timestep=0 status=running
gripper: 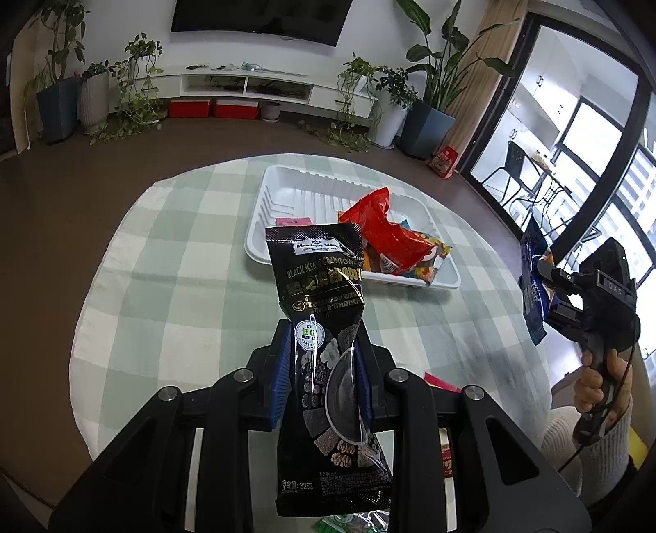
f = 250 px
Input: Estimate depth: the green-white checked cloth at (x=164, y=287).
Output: 225 mm
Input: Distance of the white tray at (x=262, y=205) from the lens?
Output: 313 mm
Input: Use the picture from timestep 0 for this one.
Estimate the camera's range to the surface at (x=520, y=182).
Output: 1990 mm
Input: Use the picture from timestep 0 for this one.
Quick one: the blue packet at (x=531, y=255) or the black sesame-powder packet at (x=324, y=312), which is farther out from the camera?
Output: The blue packet
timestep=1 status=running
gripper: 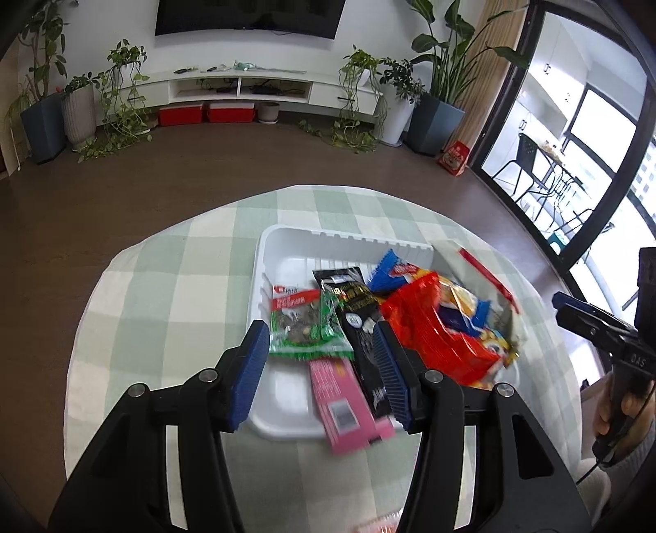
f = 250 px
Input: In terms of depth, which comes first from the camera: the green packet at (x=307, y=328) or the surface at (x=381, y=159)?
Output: The green packet at (x=307, y=328)
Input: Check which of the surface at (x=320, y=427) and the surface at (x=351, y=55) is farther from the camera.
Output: The surface at (x=351, y=55)
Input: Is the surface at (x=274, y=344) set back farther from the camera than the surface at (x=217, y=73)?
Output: No
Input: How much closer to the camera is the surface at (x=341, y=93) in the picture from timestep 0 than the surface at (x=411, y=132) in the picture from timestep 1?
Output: 327 mm
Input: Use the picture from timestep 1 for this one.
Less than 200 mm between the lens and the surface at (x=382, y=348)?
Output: Yes
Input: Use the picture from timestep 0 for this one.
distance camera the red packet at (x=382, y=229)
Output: 292 mm
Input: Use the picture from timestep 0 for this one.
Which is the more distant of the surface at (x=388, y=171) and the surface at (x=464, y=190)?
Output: The surface at (x=464, y=190)
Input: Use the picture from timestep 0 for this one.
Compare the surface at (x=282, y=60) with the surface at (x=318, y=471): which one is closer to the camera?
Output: The surface at (x=318, y=471)
